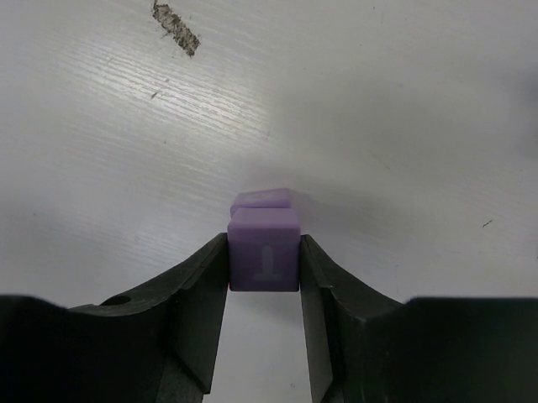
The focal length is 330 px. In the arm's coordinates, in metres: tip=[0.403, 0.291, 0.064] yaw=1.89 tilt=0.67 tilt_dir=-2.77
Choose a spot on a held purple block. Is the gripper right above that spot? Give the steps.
Held purple block: at (263, 262)
Where the gripper would land: (263, 241)
Offset right in the picture ≈ 0.002 m
Offset up in the picture ≈ -0.004 m
Picture right, in the arm's axes = (cos(yaw), sin(yaw)) = (cos(1.89), sin(1.89)) = (-0.314, 0.949)
Picture up, in the arm's axes = (-sin(yaw), cos(yaw)) = (-0.949, -0.314)
Move = offset right · picture right + offset up · picture up = 0.002 · (-0.314, 0.949) + (-0.004) · (-0.949, -0.314) = (0.003, 0.003) m
New position = tip + move = (0.403, 0.291) + (0.003, 0.003) = (0.406, 0.294) m
Length of the move = √(0.003² + 0.003²) = 0.004 m
Lined up (within 0.02 m)? 0.004 < 0.02, so yes
